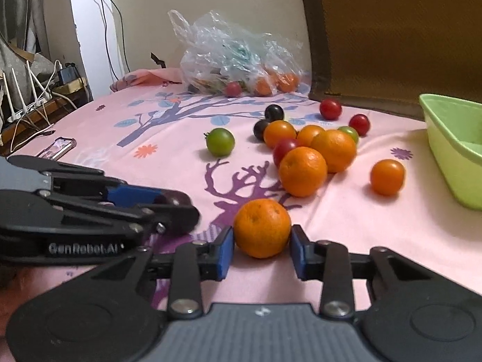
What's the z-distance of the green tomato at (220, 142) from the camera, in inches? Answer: 10.2 in
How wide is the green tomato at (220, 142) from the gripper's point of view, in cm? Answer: 3.0 cm
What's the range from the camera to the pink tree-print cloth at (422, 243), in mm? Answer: 148 mm
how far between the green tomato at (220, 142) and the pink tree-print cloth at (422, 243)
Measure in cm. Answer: 20.4 cm
